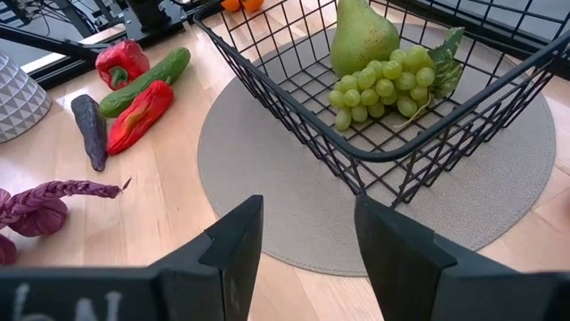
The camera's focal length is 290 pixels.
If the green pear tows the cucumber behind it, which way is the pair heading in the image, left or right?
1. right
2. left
1
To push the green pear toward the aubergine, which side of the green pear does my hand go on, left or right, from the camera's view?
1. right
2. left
1
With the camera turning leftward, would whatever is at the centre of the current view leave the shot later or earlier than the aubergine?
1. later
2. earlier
2
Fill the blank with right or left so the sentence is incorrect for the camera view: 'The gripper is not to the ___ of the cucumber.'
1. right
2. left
1
